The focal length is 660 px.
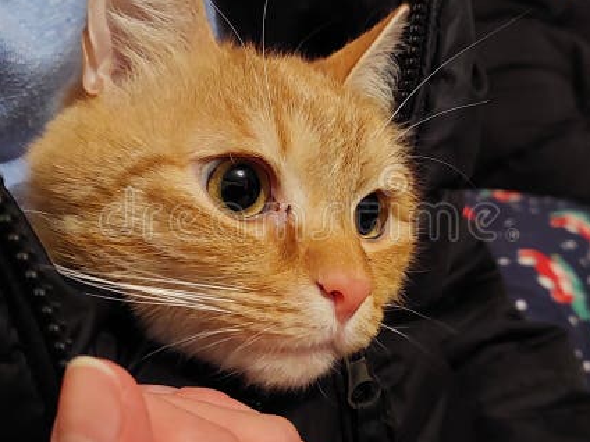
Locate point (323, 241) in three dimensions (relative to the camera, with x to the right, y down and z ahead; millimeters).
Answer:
(26, 18, 602)

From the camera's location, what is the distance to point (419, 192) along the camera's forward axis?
2.54ft

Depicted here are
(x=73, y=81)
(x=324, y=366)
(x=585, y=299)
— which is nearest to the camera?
(x=324, y=366)

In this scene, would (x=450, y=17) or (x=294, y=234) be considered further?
(x=450, y=17)

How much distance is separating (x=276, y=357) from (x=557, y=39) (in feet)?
4.59

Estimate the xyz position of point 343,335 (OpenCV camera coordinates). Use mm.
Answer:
(42, 100, 583)

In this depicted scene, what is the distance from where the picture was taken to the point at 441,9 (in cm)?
71

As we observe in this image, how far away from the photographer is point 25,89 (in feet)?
2.27

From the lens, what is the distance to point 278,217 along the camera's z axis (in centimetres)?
61

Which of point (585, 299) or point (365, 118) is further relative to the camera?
point (585, 299)

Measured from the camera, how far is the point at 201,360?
59cm

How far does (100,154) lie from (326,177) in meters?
0.21

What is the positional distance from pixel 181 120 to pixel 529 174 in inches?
43.2

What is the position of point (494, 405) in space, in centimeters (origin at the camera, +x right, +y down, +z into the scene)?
(25, 23, 82)

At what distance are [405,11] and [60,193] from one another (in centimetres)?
39

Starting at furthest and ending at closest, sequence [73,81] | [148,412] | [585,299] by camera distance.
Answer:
[585,299] → [73,81] → [148,412]

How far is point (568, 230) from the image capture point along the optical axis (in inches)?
51.4

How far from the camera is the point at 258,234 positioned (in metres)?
0.58

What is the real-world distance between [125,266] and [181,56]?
25 centimetres

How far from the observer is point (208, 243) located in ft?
1.80

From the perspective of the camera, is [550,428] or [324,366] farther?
[550,428]

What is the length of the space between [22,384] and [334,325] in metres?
0.24

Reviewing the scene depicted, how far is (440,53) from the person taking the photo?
27.6 inches
